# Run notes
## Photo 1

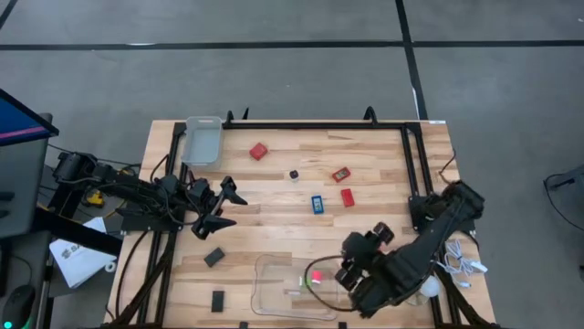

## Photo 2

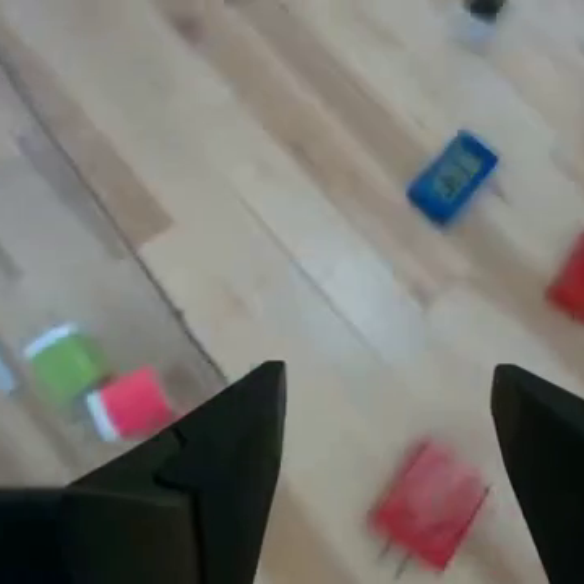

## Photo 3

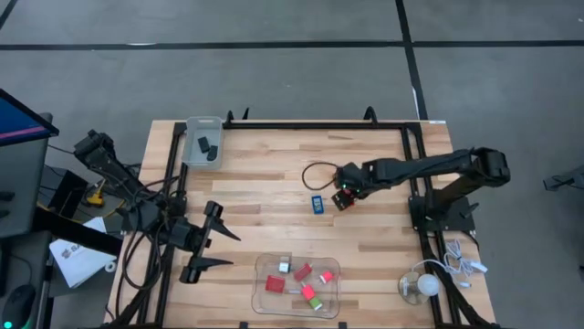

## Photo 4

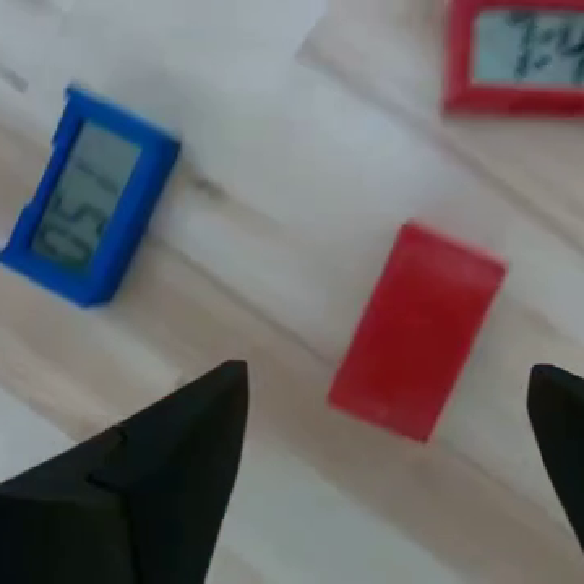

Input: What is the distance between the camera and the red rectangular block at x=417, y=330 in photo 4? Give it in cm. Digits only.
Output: 16.2
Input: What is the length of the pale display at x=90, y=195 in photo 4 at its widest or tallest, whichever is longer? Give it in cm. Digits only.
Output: 4.4
